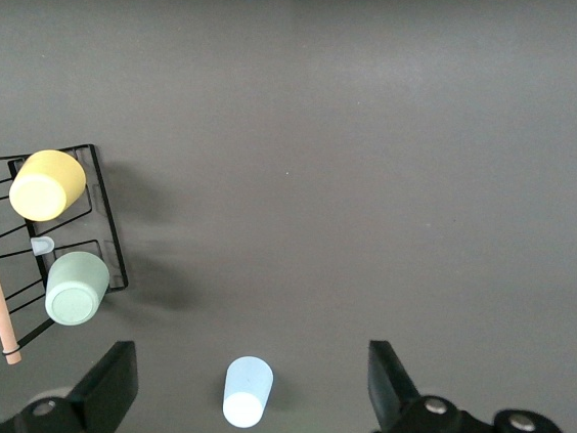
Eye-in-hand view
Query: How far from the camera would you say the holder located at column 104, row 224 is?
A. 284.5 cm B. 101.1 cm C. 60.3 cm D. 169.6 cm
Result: C
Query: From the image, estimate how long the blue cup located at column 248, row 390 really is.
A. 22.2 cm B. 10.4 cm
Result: B
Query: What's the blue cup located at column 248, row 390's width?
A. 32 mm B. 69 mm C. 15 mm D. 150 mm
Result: B
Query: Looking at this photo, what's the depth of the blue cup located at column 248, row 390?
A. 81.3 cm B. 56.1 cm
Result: B
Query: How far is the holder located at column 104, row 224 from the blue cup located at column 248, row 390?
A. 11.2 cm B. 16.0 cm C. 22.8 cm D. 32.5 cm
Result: D
